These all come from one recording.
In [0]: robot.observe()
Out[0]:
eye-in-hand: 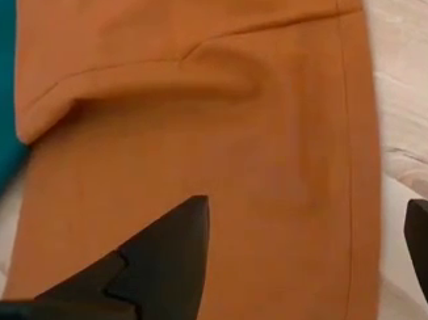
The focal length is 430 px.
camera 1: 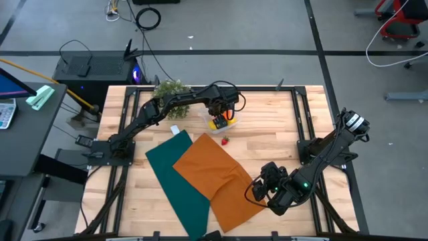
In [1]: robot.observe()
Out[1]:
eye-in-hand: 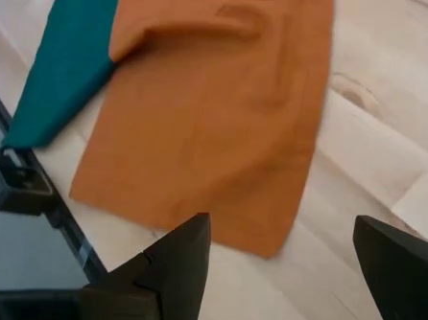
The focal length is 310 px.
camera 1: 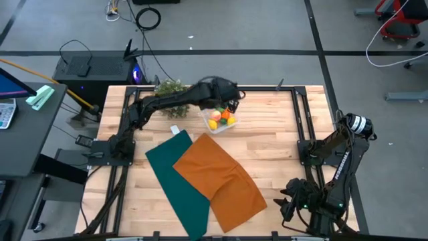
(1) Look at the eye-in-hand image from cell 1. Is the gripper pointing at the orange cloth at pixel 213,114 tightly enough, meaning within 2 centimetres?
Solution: No.
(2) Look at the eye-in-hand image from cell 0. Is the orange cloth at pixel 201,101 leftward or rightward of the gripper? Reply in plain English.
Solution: Left.
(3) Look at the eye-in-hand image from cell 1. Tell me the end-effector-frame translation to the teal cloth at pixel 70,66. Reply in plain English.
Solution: 21.6 centimetres left, 4.8 centimetres up and 27.9 centimetres forward in the gripper frame.
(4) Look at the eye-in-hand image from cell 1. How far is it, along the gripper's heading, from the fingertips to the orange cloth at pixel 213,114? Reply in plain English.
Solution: Looks like 17.7 centimetres.
